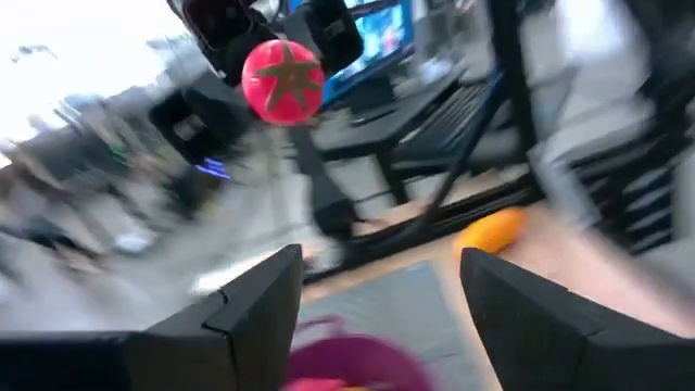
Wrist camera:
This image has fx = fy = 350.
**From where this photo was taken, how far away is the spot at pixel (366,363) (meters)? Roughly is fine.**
0.23 meters.

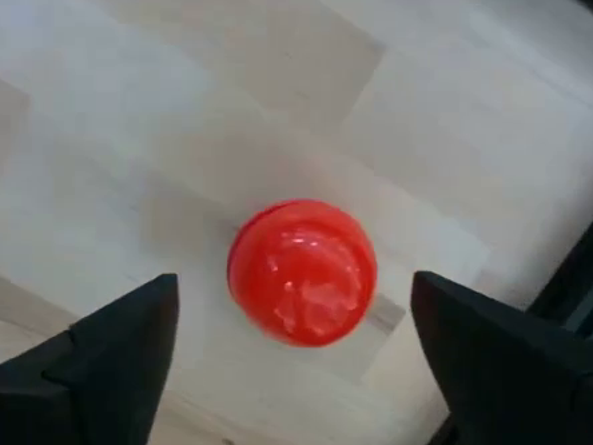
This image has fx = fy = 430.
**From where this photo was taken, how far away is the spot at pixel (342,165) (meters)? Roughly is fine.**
0.18 meters.

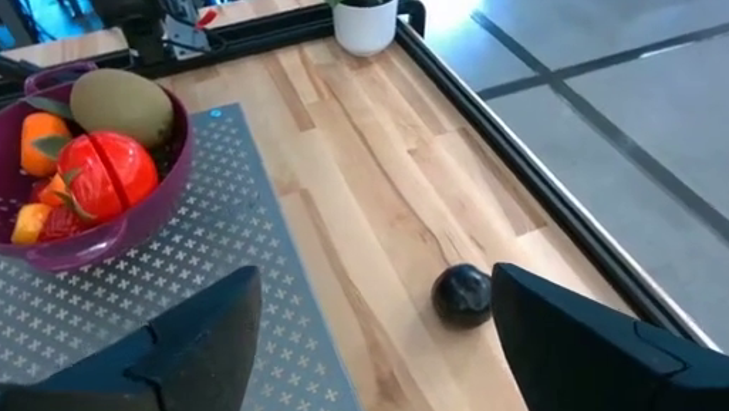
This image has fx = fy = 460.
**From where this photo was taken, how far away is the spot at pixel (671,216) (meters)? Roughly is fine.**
1.61 meters.

